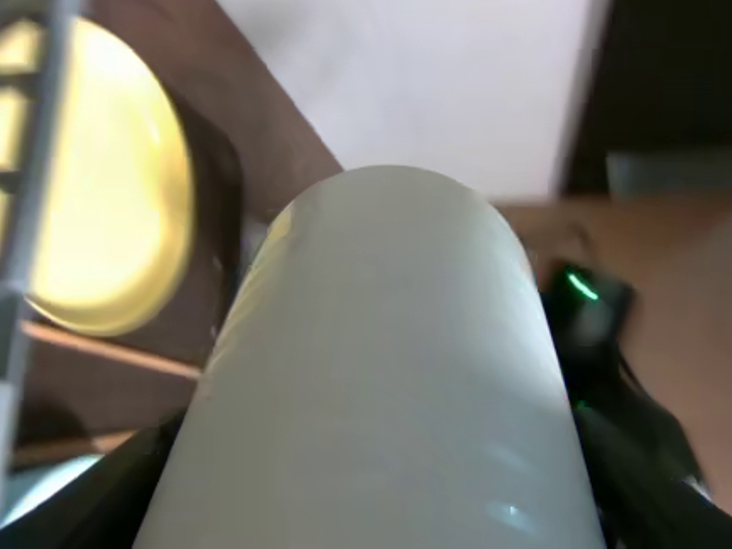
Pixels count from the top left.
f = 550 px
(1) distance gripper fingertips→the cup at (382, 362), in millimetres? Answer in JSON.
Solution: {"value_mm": 26}
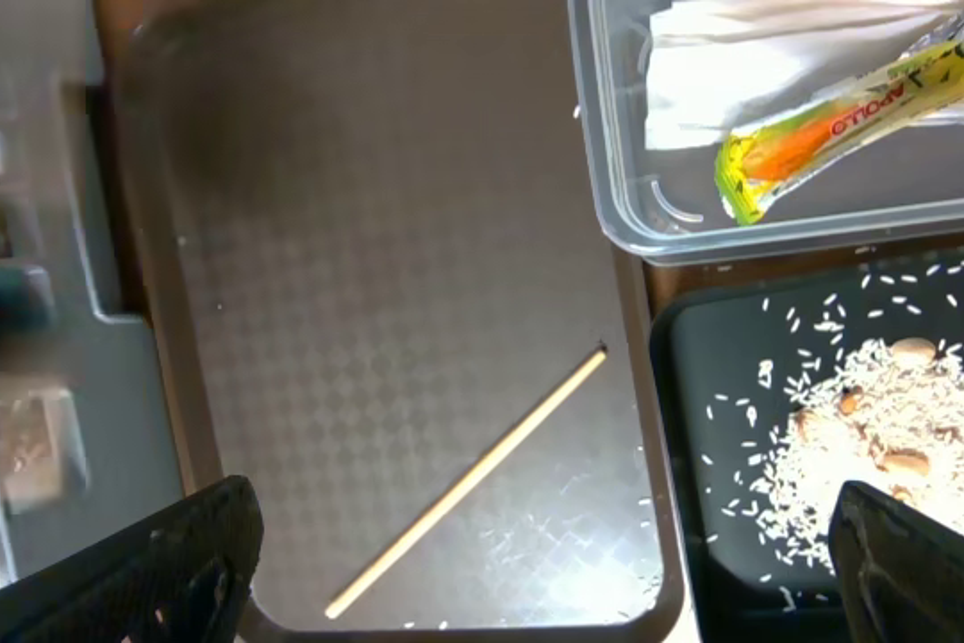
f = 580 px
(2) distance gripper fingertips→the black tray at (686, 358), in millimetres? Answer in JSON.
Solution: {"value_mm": 214}
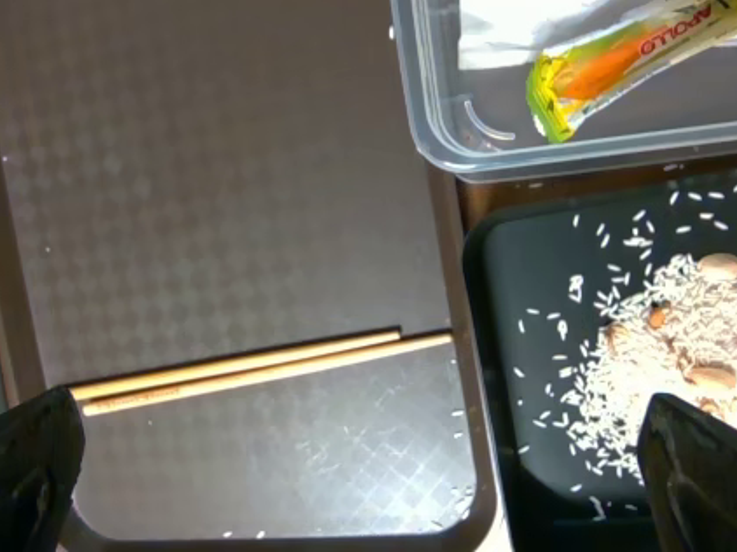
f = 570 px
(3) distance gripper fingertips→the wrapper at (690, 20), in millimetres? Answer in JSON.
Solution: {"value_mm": 244}
